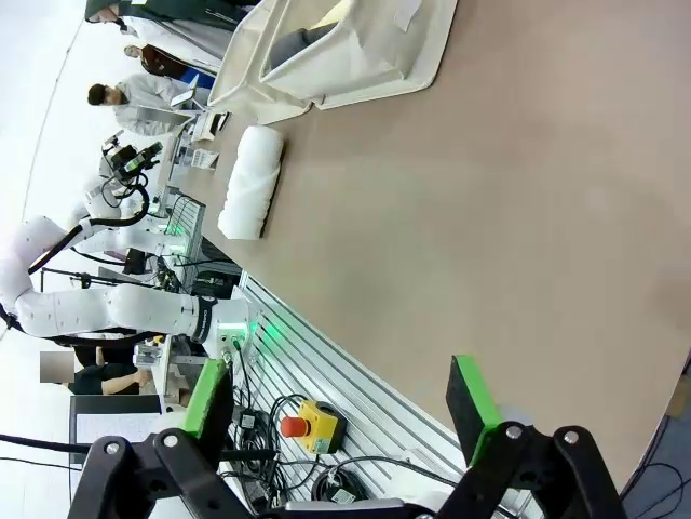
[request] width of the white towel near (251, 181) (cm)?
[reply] roughly 8.5 centimeters
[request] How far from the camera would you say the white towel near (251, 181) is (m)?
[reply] roughly 0.676 meters
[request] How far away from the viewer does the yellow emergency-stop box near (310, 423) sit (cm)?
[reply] roughly 64.6 centimeters
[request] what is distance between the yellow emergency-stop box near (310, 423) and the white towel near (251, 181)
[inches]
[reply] roughly 17.3 inches
